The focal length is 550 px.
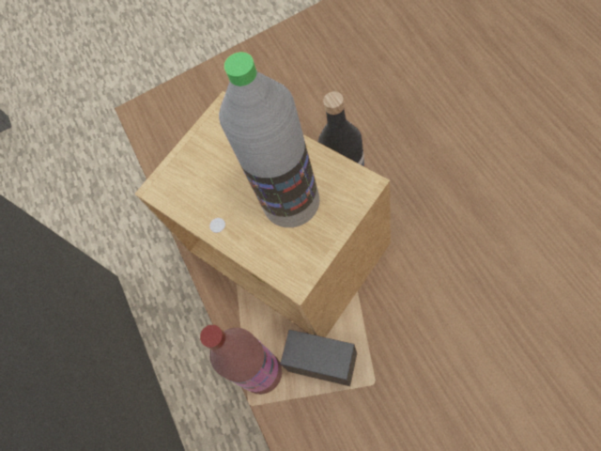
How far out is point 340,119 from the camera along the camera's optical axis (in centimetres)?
85.5

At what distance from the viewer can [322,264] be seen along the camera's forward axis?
777mm

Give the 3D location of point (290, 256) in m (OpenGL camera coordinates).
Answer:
(-0.014, -0.046, -0.790)

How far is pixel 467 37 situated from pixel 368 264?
23.42 inches

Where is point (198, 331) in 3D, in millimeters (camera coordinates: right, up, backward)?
(-336, -349, -1799)

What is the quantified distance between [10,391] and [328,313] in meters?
0.579

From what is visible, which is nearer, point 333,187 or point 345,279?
point 333,187

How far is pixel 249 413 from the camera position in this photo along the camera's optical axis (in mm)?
1667

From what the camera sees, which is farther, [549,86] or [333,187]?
[549,86]

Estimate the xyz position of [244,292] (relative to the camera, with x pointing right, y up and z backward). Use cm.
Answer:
(-10.7, -12.9, -104.7)

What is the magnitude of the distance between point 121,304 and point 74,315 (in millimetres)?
405

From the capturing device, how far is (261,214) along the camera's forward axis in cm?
82.5

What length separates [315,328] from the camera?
895mm

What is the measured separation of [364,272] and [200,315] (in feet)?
3.186

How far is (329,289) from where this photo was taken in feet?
2.762

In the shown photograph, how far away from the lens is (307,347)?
35.51 inches

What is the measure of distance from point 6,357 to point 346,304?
0.634 metres

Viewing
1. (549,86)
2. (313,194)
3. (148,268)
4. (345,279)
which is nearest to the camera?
(313,194)

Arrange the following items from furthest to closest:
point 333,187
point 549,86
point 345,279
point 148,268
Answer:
point 148,268 → point 549,86 → point 345,279 → point 333,187

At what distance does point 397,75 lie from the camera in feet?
3.930

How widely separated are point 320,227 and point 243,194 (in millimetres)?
136

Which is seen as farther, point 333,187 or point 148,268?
point 148,268

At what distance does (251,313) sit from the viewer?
3.373ft
